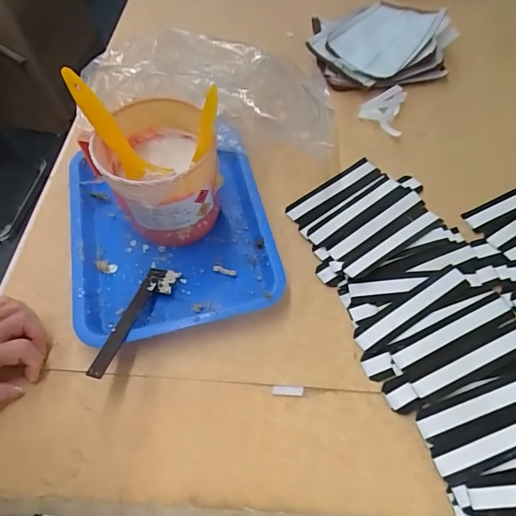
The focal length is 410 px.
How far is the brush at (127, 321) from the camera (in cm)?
42.2
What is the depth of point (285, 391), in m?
0.399
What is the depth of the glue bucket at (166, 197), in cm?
46.4
